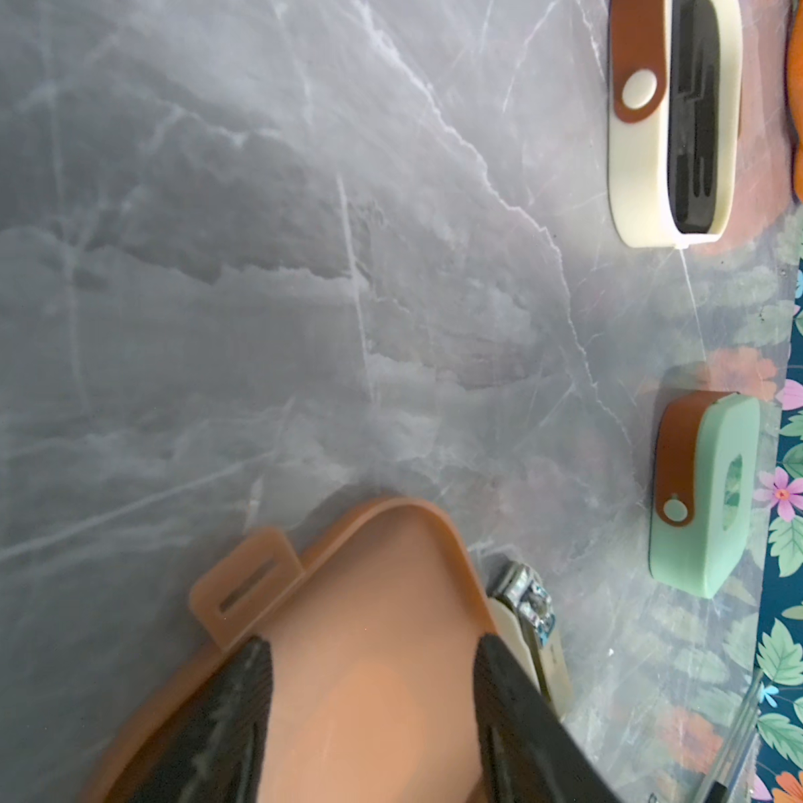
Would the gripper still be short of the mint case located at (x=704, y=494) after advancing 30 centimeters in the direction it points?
nope
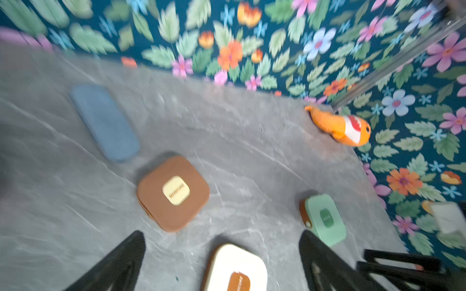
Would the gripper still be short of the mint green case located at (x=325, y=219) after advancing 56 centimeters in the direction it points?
nope
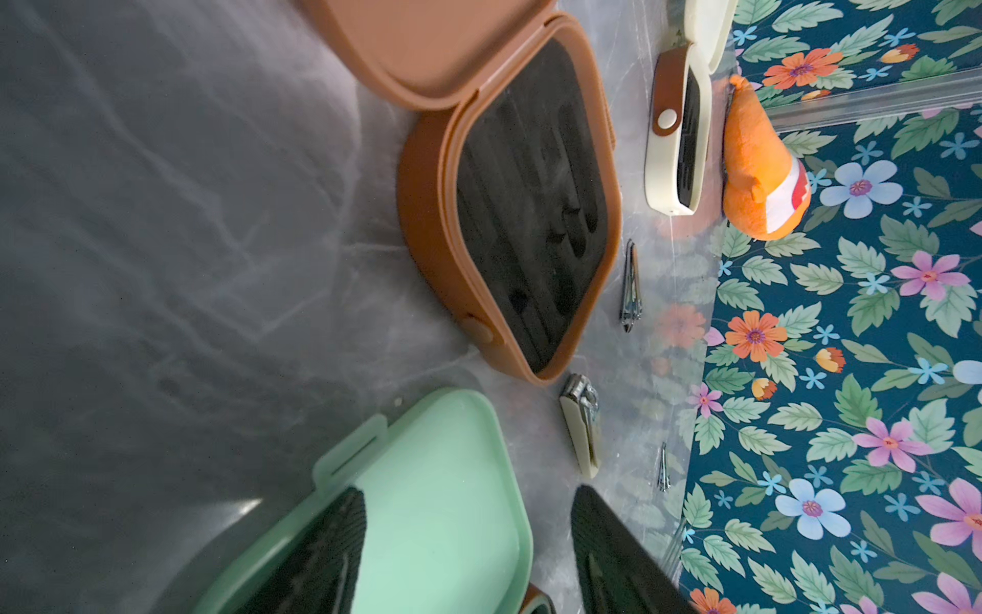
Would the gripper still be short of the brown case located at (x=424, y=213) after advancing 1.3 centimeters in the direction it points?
yep
